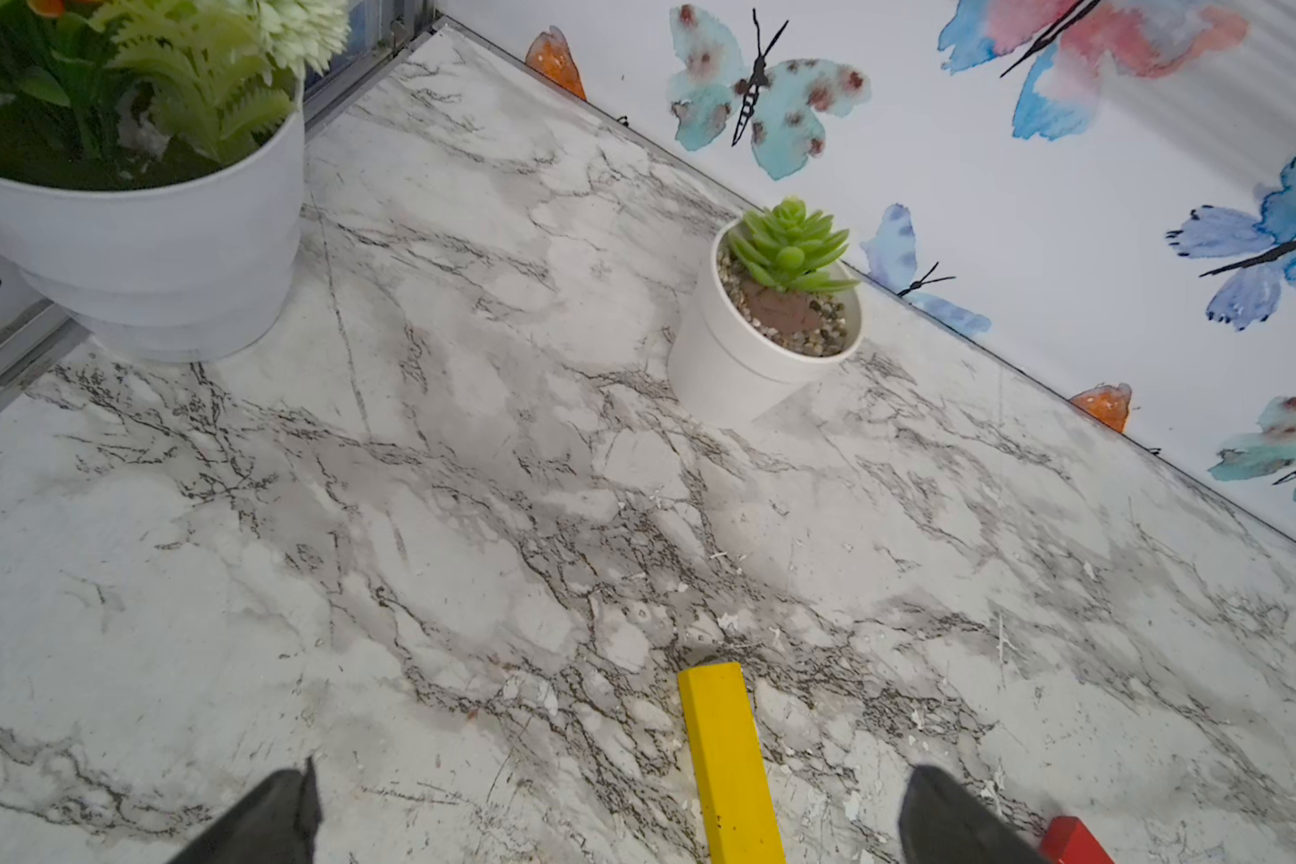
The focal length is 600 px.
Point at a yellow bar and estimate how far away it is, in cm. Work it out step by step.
Pixel: (745, 844)
Opposite edges: (698, 790), (765, 775)
Size in the image = √((765 − 698)² + (790 − 775)²) = 69 px
Physical size ≈ 3.2 cm
Distance from the camera = focal length × physical size / size in the image = 600 × 3.2 / 69 = 27.8 cm
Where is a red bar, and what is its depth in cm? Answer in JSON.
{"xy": [1072, 848], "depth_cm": 30.9}
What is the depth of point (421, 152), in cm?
39.3
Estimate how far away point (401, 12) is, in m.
0.471
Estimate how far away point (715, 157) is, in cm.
49.6
